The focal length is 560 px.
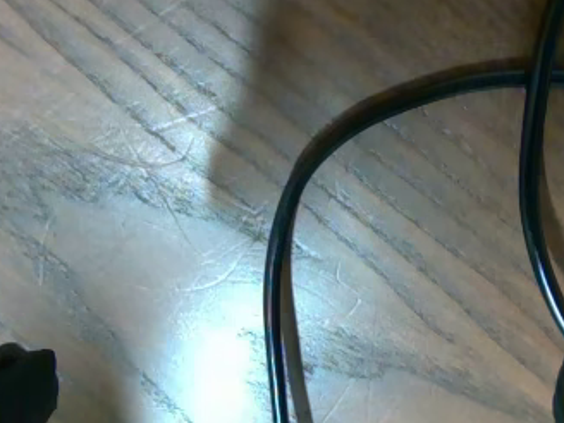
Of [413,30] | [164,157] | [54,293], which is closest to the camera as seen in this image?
[413,30]

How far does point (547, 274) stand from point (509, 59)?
54mm

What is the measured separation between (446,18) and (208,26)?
54mm

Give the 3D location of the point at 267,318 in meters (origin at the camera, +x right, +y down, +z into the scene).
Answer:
(-0.004, 0.029, 0.154)

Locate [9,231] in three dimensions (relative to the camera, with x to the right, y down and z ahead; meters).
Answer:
(-0.075, 0.005, 0.157)

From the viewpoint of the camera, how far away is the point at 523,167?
12.7cm

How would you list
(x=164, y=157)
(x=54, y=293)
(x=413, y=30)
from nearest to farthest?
(x=413, y=30), (x=164, y=157), (x=54, y=293)

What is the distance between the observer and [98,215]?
0.496 ft

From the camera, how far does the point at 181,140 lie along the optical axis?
140mm

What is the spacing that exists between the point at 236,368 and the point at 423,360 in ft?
0.173

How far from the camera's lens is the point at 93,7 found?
13.1 cm

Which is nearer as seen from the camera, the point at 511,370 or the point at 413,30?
the point at 413,30

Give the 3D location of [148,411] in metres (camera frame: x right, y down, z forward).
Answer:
(-0.040, 0.060, 0.173)

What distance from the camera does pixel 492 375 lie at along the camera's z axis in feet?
0.493

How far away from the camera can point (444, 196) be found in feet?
0.441

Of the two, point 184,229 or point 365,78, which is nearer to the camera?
point 365,78

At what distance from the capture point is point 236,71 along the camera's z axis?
131 mm

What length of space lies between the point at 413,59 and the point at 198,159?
57 mm

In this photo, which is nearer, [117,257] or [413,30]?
[413,30]

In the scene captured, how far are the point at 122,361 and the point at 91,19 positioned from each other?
96 millimetres

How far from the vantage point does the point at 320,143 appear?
0.440 feet

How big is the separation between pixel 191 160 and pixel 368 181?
0.045m

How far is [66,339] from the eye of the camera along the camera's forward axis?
0.168 metres
